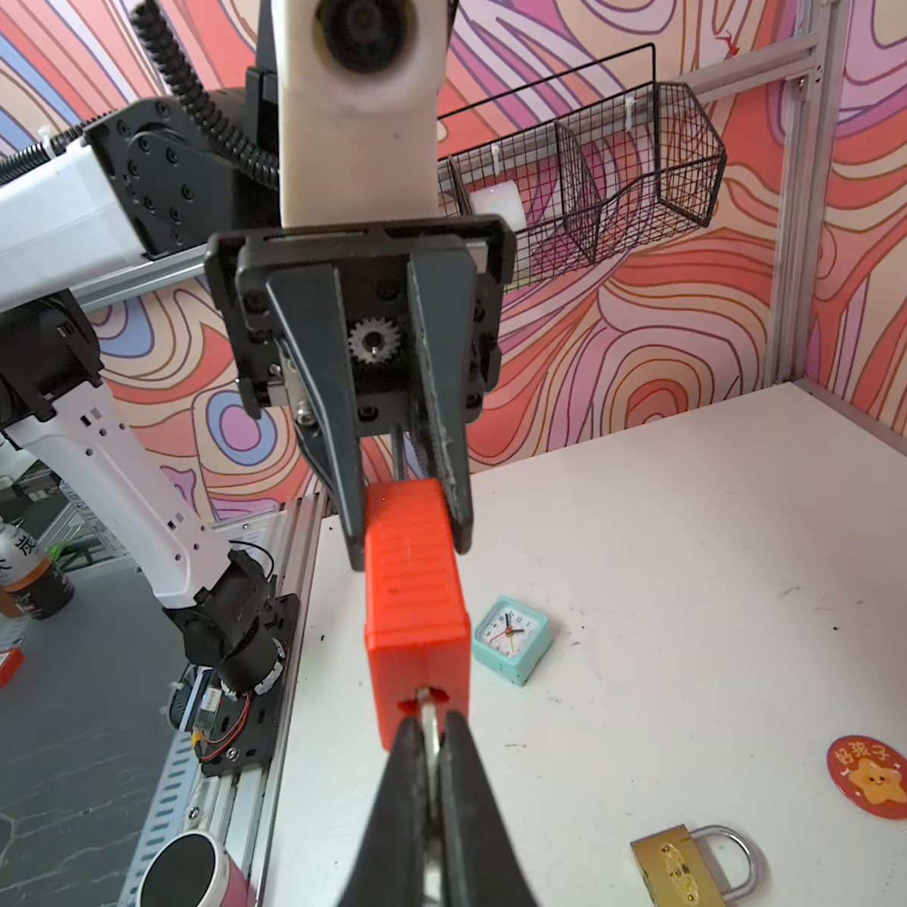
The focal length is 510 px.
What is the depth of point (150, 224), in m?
0.24
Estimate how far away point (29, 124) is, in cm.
57.0
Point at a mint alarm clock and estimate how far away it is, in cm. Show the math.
Location: (512, 634)
Opposite edges: (493, 669), (531, 608)
Size in pixels = √((531 - 493)² + (669 - 608)²) = 72 px
Actual size ≈ 6.6 cm
Depth = focal length · actual size / size in pixels = 510 · 6.6 / 72 = 46.8 cm
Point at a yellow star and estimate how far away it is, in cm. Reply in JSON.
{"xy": [880, 782], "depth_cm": 34.2}
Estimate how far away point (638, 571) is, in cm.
53.6
